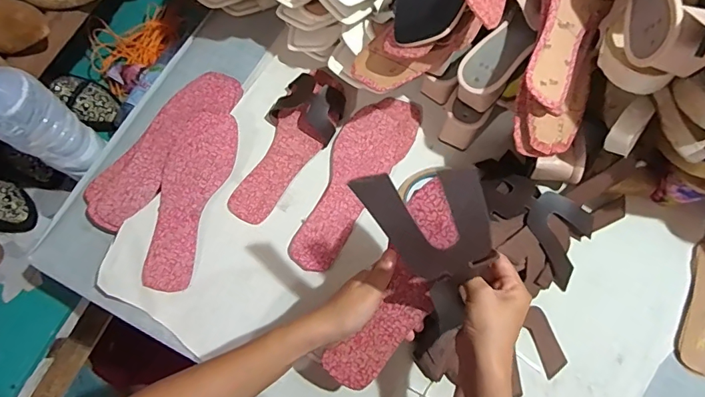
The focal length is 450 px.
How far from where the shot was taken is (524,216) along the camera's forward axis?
1.868ft

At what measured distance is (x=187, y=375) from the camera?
0.409 metres

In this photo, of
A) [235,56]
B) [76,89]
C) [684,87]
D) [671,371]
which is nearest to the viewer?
[684,87]

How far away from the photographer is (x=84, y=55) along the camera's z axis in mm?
881

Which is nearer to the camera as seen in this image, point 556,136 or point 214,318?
point 556,136

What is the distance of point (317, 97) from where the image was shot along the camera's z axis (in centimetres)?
63.4

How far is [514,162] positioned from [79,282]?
605mm

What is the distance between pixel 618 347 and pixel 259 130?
547mm

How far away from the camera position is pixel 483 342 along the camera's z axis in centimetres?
38.0

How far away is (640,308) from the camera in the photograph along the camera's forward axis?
576 millimetres

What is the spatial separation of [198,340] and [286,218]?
0.187 metres

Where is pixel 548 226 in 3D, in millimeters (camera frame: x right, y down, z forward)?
(248, 36, 570)

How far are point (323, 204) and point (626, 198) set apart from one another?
1.360 feet

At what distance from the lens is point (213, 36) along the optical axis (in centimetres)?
72.0

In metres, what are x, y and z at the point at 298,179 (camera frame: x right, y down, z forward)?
(-0.074, -0.026, 0.624)

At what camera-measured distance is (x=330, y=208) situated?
23.90 inches

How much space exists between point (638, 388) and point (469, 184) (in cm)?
41.0

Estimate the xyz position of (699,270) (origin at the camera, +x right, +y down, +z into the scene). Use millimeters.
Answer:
(448, 93, 584)

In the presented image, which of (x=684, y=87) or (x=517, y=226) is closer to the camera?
(x=684, y=87)

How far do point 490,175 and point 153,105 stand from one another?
499 mm

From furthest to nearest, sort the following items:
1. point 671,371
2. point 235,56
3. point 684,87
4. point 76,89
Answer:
point 76,89 → point 235,56 → point 671,371 → point 684,87

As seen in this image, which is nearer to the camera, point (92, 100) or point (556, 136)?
point (556, 136)

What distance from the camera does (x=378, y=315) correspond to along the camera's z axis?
464 millimetres
